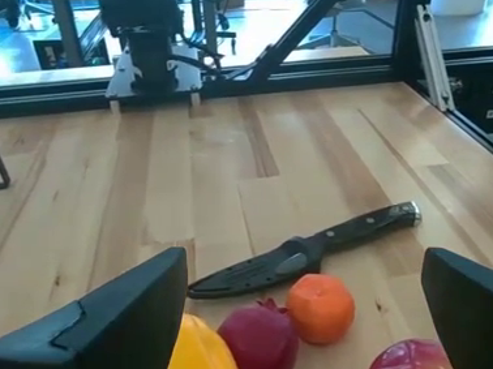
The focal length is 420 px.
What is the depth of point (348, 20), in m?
3.07
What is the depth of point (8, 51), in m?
3.18
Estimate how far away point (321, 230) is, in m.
0.35
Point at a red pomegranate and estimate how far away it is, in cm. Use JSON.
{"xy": [258, 334], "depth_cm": 22.6}
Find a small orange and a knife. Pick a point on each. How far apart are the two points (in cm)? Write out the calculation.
Small orange: pixel (318, 300), depth ≈ 25.4 cm
Knife: pixel (292, 260), depth ≈ 30.5 cm
Offset across the image ≈ 2.1 cm
Depth offset = 30.5 − 25.4 = 5.1 cm
Total distance = √(offset across the image² + depth offset²) = √(2.1² + 5.1²) = 5.5 cm
